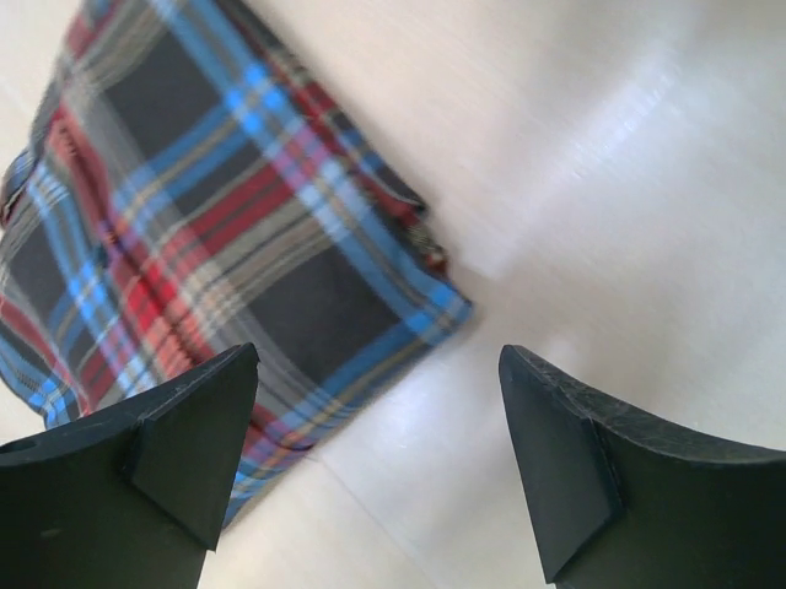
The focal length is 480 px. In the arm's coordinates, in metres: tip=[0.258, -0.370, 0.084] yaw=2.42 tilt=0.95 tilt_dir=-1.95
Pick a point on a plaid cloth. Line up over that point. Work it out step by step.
Plaid cloth: at (198, 205)
Where the gripper would land: (411, 345)
Offset right in the image ≈ -0.088 m
Offset up in the image ≈ 0.055 m
Image right, in the arm's axes = (cos(yaw), sin(yaw)) = (cos(2.42), sin(2.42)) = (-0.751, 0.661)
Image up, in the arm's axes = (-sin(yaw), cos(yaw)) = (-0.661, -0.751)
Move = offset right · image right + offset up · image up = -0.088 · (-0.751, 0.661) + 0.055 · (-0.661, -0.751) = (0.030, -0.099) m
New position = tip + move = (0.258, -0.370) + (0.030, -0.099) = (0.288, -0.469) m
Length of the move = √(0.030² + (-0.099)²) = 0.103 m
Lined up before moving (within 0.02 m)? 0.103 ≥ 0.02, so no
